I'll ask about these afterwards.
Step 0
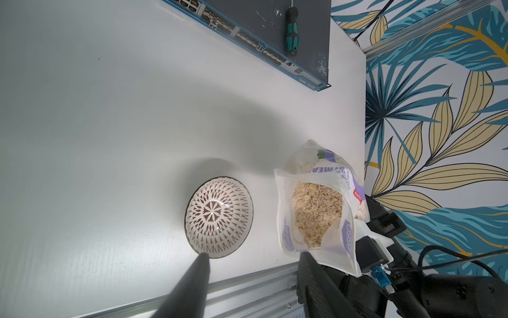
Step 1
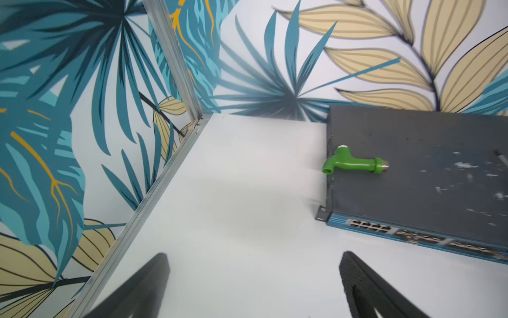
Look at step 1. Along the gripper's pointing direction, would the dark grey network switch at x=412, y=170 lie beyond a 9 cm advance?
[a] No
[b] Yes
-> [b] Yes
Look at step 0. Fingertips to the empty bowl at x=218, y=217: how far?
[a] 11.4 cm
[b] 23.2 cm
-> [b] 23.2 cm
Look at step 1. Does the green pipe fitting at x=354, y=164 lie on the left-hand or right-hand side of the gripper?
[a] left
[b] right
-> [b] right
